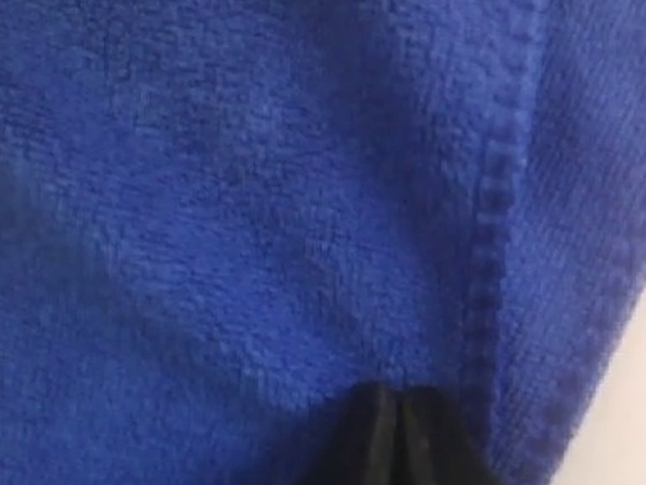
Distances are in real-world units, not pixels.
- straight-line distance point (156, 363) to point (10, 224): 3 cm
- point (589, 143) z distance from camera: 11 cm
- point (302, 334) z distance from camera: 11 cm
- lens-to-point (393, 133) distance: 11 cm
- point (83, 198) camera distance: 11 cm
